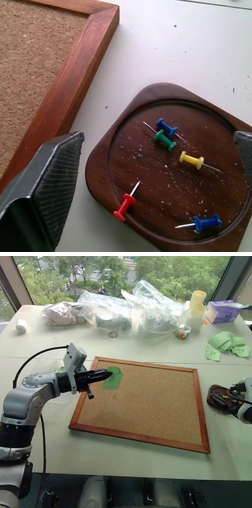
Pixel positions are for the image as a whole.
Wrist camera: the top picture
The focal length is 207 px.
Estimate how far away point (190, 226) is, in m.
0.114
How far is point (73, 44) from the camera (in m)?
0.155
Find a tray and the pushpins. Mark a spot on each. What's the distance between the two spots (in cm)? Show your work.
Tray: pixel (97, 168), depth ≈ 12.3 cm
Pushpins: pixel (191, 159), depth ≈ 12.6 cm
Gap in the image plane ≈ 5.7 cm
Depth gap = 12.6 - 12.3 = 0.3 cm
Straight-line distance = √(gap in the image plane² + depth gap²) = √(5.7² + 0.3²) = 5.7 cm
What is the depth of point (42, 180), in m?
0.060
